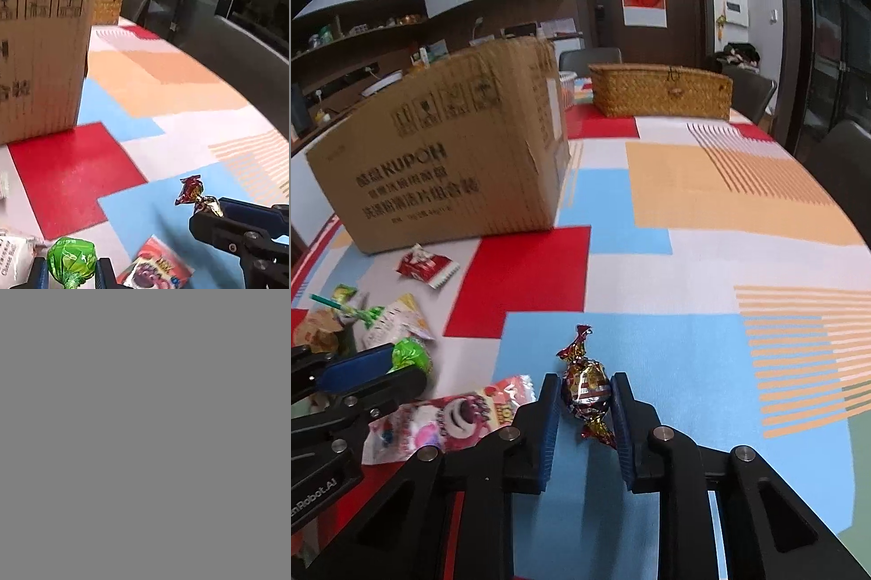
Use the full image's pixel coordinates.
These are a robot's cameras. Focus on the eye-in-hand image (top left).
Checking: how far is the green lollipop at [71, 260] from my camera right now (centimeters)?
around 10.1 cm

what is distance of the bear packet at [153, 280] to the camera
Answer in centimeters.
around 13.4 cm

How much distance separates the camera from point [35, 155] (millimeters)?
around 191 mm

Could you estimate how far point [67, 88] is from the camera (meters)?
around 0.188 m

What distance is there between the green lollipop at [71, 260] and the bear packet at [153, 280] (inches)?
around 2.3 in

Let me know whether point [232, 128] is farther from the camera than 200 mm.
yes

